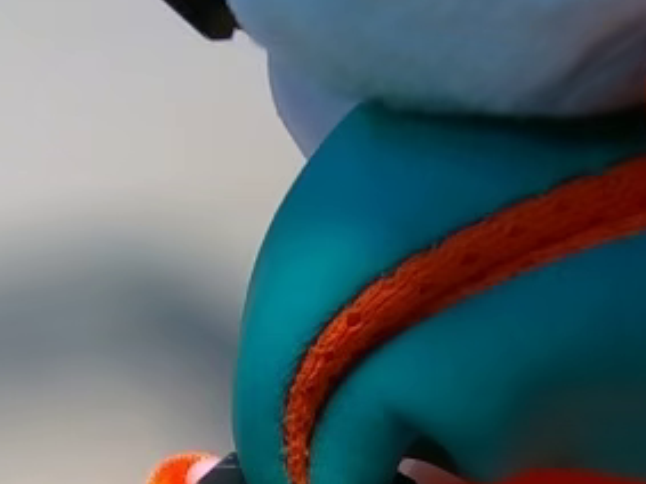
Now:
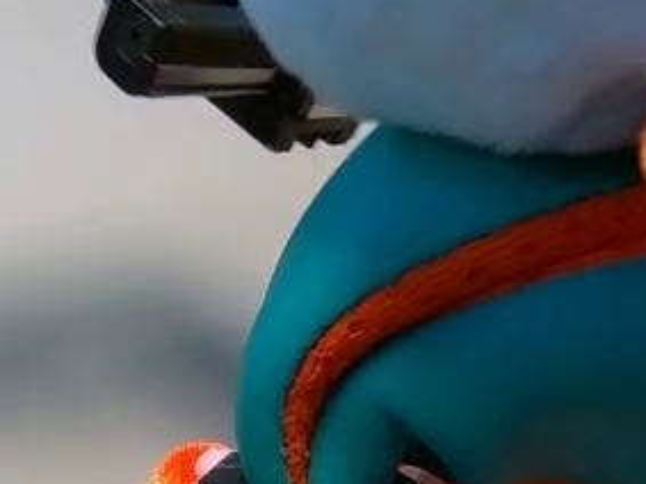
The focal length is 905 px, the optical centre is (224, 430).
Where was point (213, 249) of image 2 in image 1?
[196, 223]
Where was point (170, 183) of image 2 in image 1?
[149, 157]
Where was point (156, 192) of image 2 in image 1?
[136, 167]
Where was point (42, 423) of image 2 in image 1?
[35, 405]
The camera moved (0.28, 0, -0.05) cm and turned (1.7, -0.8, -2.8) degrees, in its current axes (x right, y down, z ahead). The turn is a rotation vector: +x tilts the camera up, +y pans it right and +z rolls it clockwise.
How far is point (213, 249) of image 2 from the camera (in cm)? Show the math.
In image 1: (196, 223)
Lens distortion: small
With the camera's turn undone = (196, 223) rotated by (-1.7, 0.8, 2.8) degrees = (218, 250)
Shift in x = 218 - 213 = 5 px, too small to triangulate
Depth ≈ 42.8 cm
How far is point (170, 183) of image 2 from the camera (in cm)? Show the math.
In image 1: (149, 157)
Lens distortion: small
With the camera's turn undone = (149, 157) rotated by (-1.7, 0.8, 2.8) degrees = (175, 183)
Shift in x = 175 - 170 = 5 px, too small to triangulate
Depth ≈ 45.9 cm
